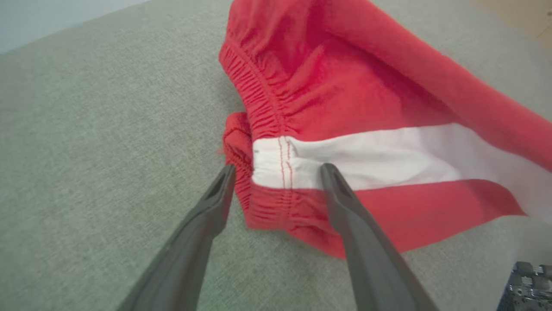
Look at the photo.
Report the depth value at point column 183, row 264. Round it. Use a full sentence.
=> Point column 183, row 264 has a depth from the camera of 6 cm.
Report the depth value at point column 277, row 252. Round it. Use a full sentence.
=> Point column 277, row 252 has a depth from the camera of 12 cm.
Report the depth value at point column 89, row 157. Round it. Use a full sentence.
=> Point column 89, row 157 has a depth from the camera of 13 cm.
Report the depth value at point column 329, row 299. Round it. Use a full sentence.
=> Point column 329, row 299 has a depth from the camera of 11 cm.
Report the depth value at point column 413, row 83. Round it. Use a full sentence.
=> Point column 413, row 83 has a depth from the camera of 11 cm.
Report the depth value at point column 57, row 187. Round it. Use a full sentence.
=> Point column 57, row 187 has a depth from the camera of 12 cm.
